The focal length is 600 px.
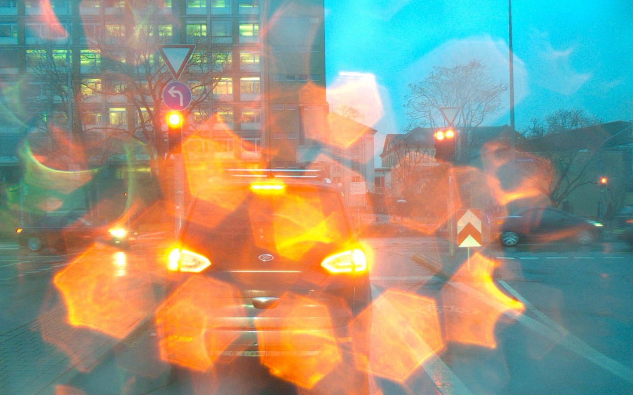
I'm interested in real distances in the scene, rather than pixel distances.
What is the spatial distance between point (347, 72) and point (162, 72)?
5183mm

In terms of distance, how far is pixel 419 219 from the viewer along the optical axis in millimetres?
12686

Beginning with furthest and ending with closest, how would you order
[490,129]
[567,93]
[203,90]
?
1. [490,129]
2. [203,90]
3. [567,93]

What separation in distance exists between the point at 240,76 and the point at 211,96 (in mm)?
738

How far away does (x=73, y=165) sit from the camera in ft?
98.0

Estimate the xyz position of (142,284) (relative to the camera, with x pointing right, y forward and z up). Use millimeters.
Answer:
(-3019, 10357, -1435)

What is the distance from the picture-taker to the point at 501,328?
12.1 metres

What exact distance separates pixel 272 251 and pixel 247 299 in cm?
41

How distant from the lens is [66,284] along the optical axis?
11.8 metres

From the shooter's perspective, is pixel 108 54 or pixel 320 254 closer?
pixel 320 254

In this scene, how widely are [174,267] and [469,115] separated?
12.3 m

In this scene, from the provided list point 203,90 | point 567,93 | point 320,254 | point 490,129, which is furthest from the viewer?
point 490,129

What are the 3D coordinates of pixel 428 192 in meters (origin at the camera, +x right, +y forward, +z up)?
(2.36, 12.68, 0.10)

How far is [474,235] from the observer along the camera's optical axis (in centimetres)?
1247

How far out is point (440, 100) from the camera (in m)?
15.6

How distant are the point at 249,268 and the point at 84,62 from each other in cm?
897

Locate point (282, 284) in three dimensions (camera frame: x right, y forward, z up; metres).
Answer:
(-0.27, 4.67, -0.64)

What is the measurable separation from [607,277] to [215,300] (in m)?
9.74

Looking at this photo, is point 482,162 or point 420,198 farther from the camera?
point 482,162

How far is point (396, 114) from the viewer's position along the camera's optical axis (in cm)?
1580

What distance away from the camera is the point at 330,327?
15.4 feet

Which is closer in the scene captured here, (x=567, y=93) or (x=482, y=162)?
(x=567, y=93)

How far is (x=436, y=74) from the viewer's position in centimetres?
1248
